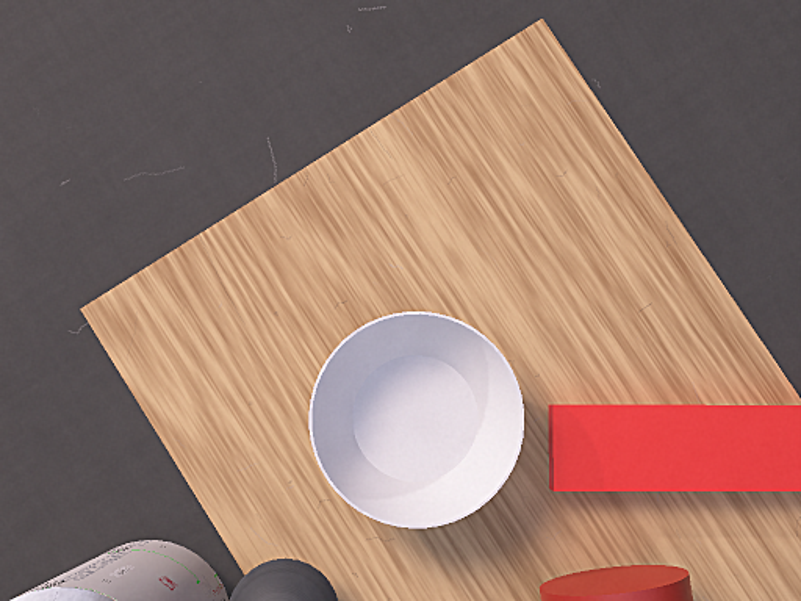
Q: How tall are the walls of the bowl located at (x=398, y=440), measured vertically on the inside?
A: 3 cm
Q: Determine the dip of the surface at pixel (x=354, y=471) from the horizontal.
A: 59 deg
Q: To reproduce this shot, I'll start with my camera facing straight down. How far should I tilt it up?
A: 6 deg
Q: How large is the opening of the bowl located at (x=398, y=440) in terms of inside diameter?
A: 8 cm
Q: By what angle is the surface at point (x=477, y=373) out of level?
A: 57 deg
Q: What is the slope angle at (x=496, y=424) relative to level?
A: 59 deg
